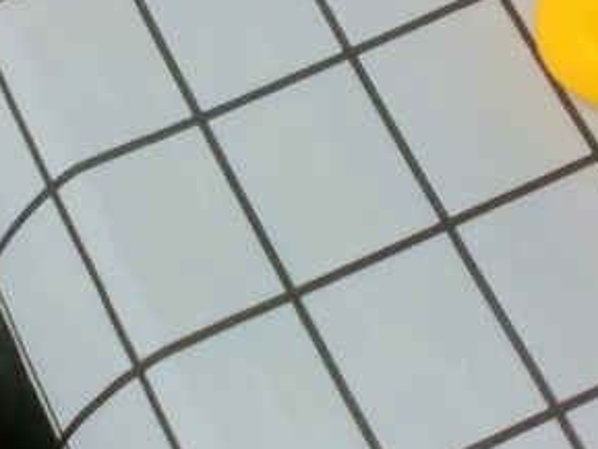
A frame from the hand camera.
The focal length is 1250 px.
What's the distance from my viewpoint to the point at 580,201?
approx. 35.5 centimetres
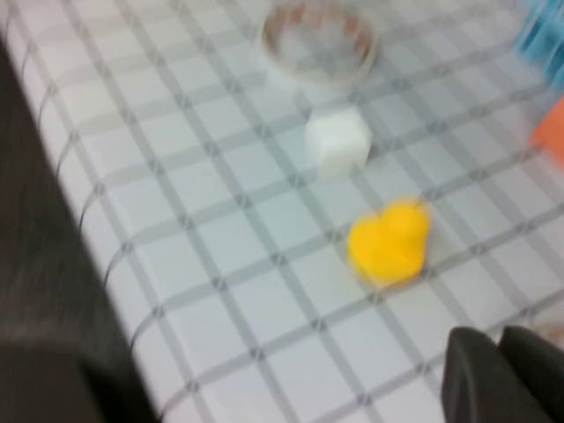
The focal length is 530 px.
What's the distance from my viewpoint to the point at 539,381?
approx. 9.5 centimetres
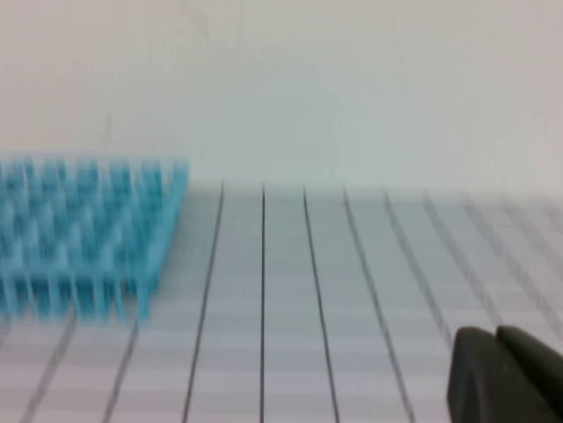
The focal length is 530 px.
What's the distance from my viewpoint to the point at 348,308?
approx. 49.4 centimetres
